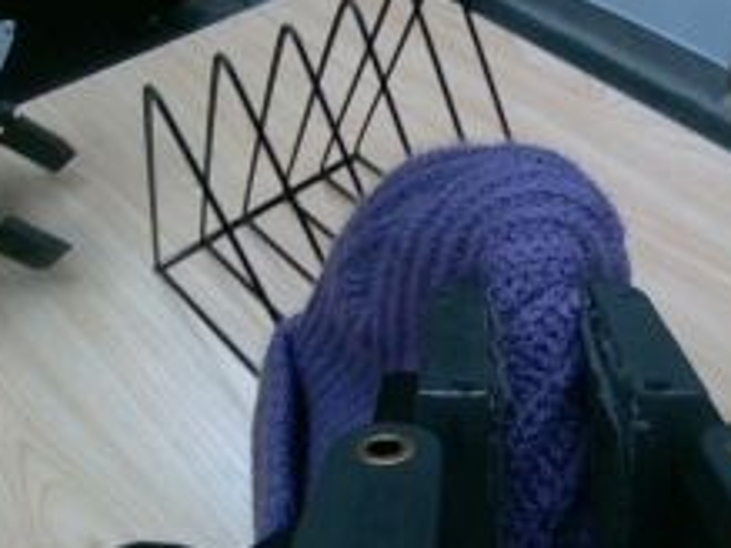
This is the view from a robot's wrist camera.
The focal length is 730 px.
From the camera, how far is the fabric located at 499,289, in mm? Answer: 110
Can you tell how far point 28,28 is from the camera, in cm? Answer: 155
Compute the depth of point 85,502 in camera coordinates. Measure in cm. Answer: 37
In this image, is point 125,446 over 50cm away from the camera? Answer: no
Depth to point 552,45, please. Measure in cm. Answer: 165
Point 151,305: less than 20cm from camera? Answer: no
